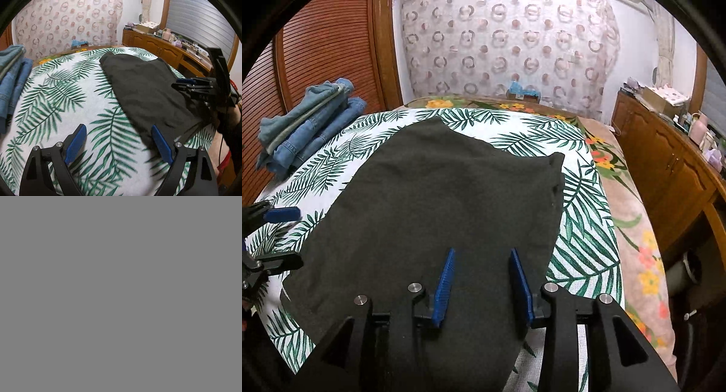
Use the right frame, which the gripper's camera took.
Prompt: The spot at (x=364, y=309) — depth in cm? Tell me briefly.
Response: 5.8 cm.

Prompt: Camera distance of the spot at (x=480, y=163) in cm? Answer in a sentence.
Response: The spot at (x=480, y=163) sits about 17.6 cm away.

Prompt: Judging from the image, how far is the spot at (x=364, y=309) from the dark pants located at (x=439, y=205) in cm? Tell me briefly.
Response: Around 9.9 cm.

